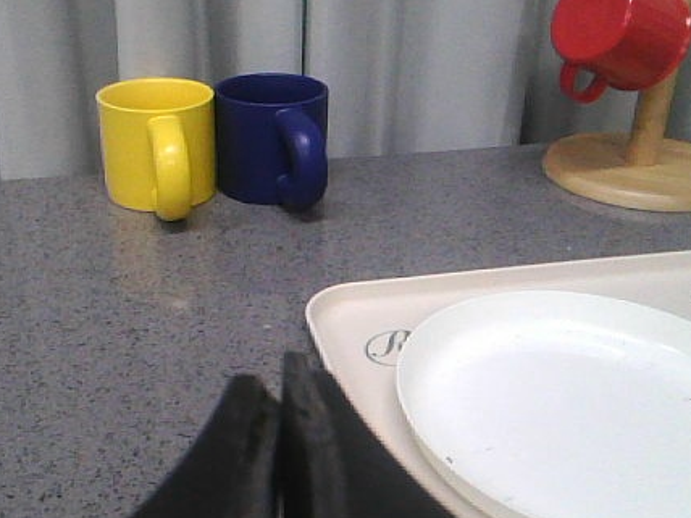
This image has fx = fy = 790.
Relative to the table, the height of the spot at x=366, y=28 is 11.0 centimetres.
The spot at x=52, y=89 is 7.3 centimetres above the table.
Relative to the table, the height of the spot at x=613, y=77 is 9.7 centimetres.
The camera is 25.0 centimetres above the table.
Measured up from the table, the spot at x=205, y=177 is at 2.0 centimetres.
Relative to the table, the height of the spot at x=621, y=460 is 0.0 centimetres.
